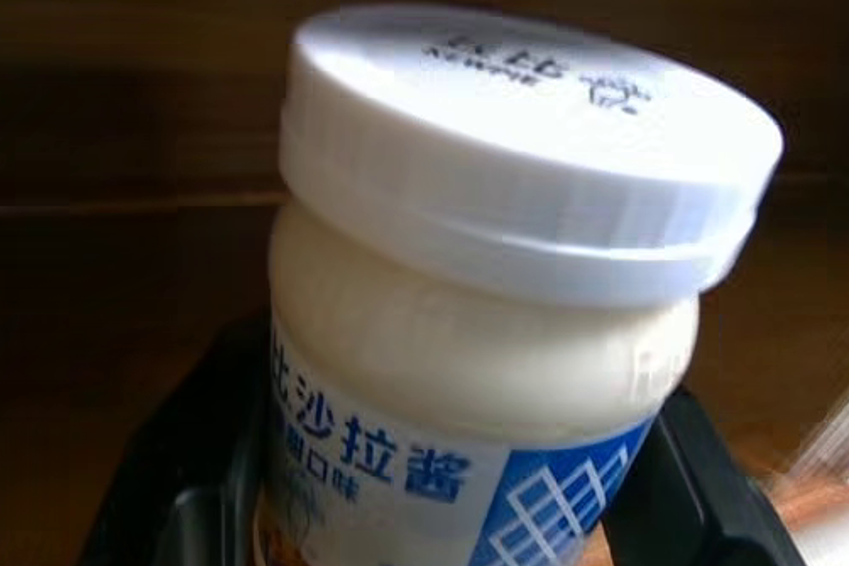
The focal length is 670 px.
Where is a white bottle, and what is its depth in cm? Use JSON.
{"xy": [523, 195], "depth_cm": 5.4}
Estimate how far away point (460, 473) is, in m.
0.07
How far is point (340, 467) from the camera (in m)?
0.07
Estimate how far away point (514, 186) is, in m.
0.05
